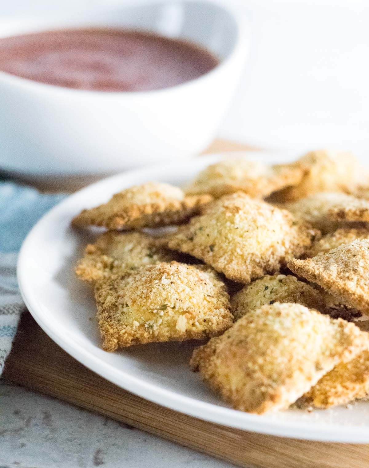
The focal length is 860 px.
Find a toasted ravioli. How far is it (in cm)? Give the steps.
Location: (242, 236)
Edges: (161, 238), (314, 238)
Apparent span = 314 - 161 = 153 px
Real span ~ 6.0 cm
Distance from the camera = focal length * real span / apparent span = 860 * 6.0 / 153 = 33.7 cm
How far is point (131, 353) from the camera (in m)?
0.31
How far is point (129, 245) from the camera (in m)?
0.35
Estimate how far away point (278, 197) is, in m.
0.40
